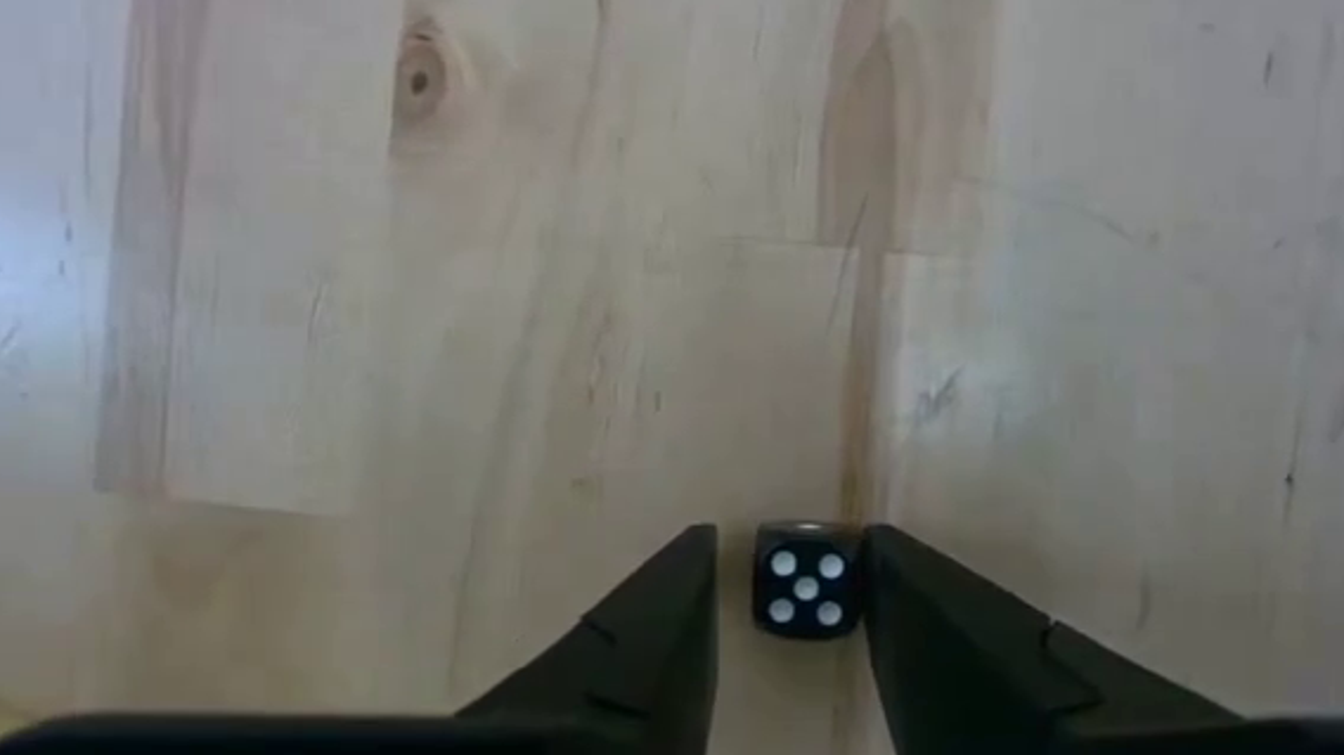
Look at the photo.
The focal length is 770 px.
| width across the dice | 1.4 centimeters |
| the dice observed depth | 10.3 centimeters |
